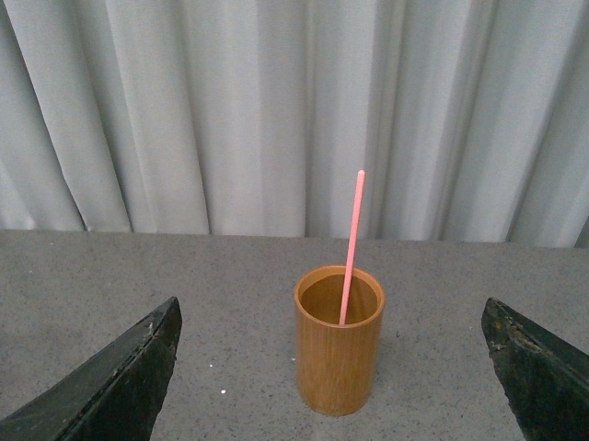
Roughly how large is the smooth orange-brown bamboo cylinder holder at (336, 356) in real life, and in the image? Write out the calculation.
True size ≈ 14.8 cm
Opposite edges: (340, 265), (340, 415)
Apparent size = 415 - 265 = 150 px
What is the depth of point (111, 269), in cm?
56.7
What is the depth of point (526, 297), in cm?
51.4
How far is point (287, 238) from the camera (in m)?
0.641
